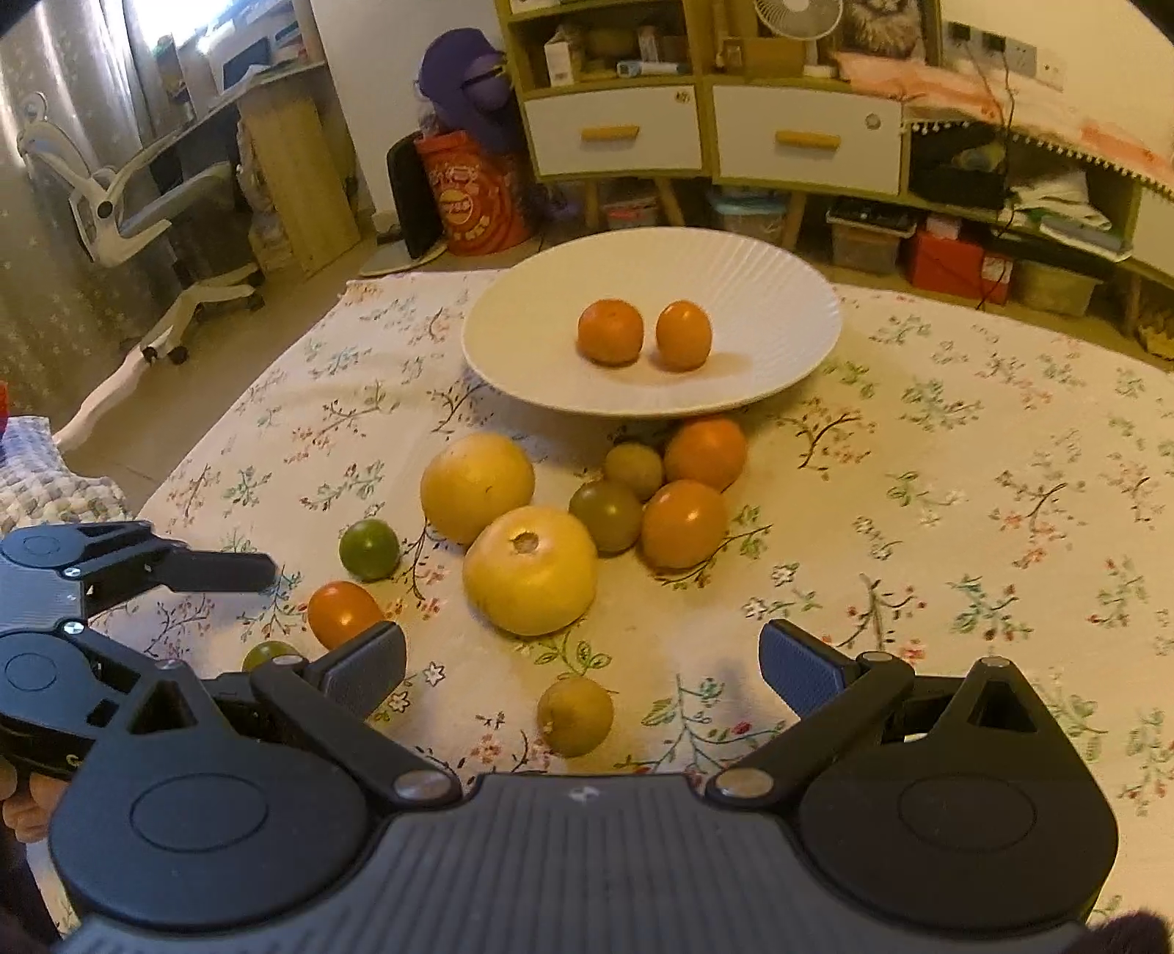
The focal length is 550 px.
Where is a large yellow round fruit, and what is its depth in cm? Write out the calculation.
Pixel: (532, 571)
Endpoints: (487, 618), (581, 524)
Size in the image = sqrt((581 - 487)^2 + (618 - 524)^2) = 133 px
Physical size: about 4.9 cm
Distance from the camera = focal length * physical size / size in the image = 550 * 4.9 / 133 = 20.3 cm
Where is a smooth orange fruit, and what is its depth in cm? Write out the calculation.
Pixel: (609, 326)
Endpoints: (577, 332), (643, 332)
Size in the image = 643 - 577 = 66 px
Physical size: about 3.7 cm
Distance from the camera = focal length * physical size / size in the image = 550 * 3.7 / 66 = 30.8 cm
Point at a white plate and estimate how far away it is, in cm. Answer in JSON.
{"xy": [772, 310], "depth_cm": 29.4}
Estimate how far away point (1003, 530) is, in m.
0.190
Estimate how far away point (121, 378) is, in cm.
141.7
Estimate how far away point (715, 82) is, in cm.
77.6
